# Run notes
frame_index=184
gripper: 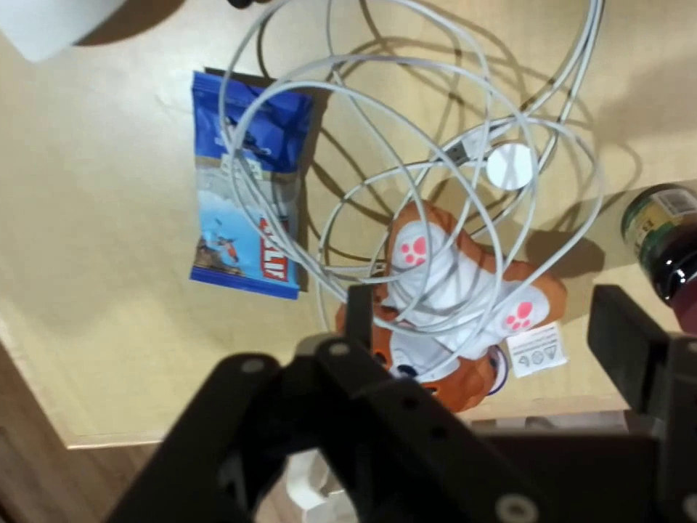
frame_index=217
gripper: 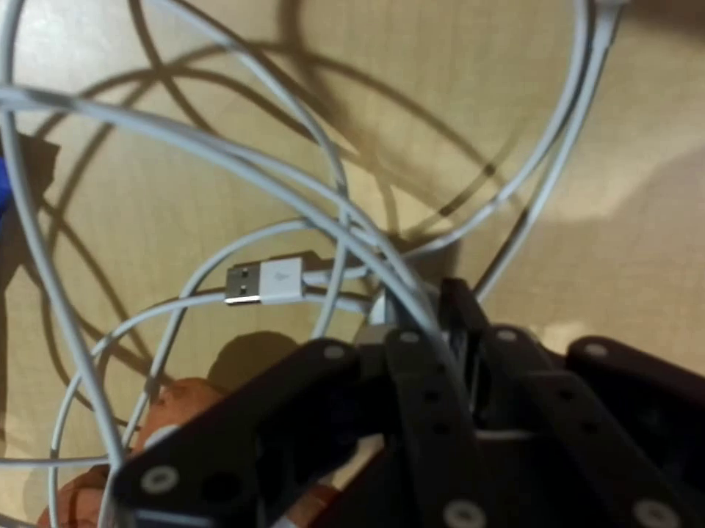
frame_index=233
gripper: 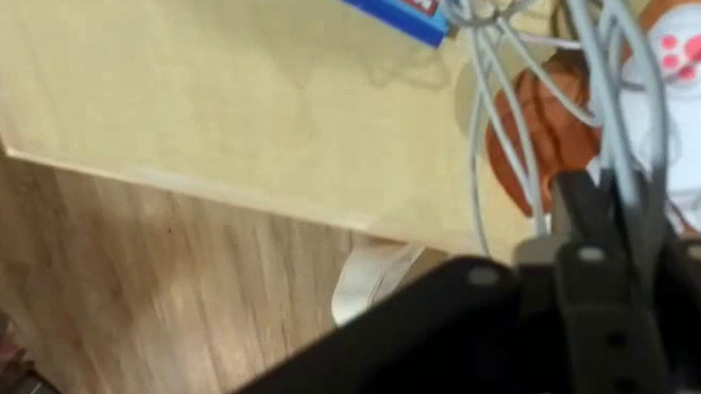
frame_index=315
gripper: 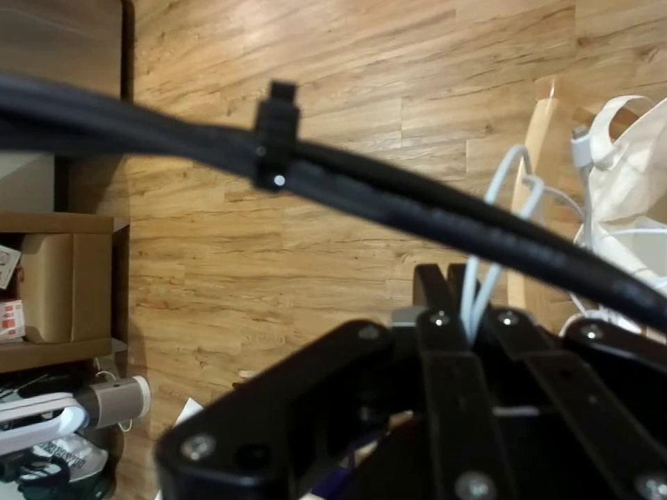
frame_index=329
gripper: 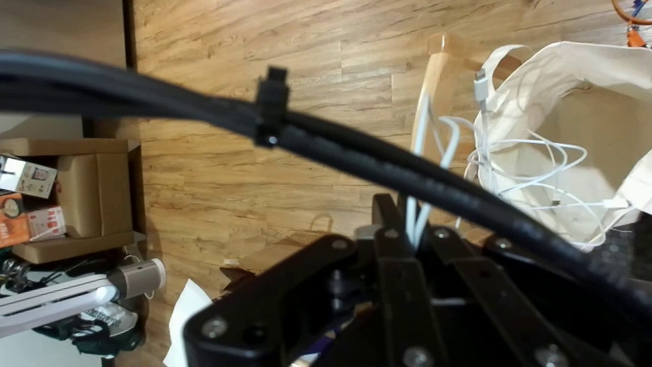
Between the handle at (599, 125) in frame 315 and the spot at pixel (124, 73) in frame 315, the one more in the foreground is the handle at (599, 125) in frame 315.
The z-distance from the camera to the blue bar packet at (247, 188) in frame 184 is 32.1 centimetres.
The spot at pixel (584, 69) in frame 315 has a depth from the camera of 145.2 centimetres.
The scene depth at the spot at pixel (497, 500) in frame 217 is 7.3 centimetres.
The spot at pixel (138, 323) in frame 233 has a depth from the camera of 222.5 centimetres.
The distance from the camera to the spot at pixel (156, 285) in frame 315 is 299.9 centimetres.
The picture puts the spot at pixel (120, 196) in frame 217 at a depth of 16.7 centimetres.
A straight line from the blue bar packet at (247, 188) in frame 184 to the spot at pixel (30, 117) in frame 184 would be 15.9 centimetres long.
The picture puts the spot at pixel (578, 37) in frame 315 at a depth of 146.5 centimetres.
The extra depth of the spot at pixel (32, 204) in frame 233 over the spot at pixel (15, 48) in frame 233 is 161.6 centimetres.
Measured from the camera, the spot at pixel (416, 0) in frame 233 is 30.3 centimetres away.
